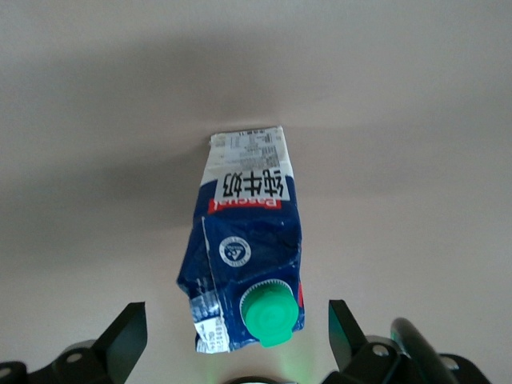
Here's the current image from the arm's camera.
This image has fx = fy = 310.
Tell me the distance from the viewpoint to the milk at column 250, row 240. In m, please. 0.176 metres
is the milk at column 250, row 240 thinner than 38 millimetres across No
